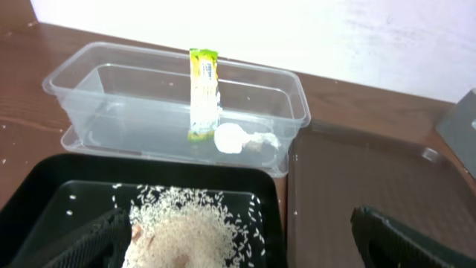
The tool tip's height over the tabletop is nineteen centimetres.
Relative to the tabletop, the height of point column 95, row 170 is two centimetres.
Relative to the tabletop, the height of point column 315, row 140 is zero centimetres.
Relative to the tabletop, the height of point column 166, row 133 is five centimetres.
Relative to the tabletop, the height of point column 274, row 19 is eleven centimetres.
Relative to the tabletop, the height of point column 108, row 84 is four centimetres.
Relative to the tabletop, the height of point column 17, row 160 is zero centimetres.
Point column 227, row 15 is ten centimetres above the tabletop.
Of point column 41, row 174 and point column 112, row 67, point column 41, row 174 is lower.
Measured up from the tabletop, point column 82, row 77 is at eight centimetres.
